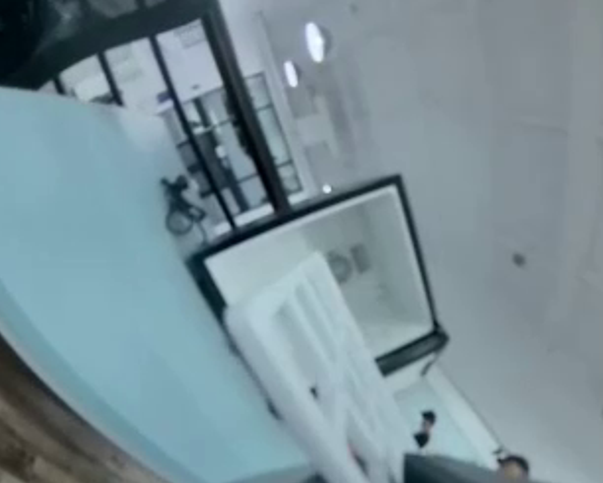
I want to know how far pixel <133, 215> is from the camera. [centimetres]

The depth is 47.9 cm.

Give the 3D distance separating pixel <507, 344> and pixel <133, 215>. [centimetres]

About 387.2 cm apart.

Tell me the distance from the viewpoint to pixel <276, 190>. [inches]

Roughly 43.3 in from the viewpoint.

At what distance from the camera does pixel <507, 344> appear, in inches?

113.9 in or so.

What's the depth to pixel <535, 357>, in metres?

That's 2.639 m.

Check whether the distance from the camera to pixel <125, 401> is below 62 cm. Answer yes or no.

Yes

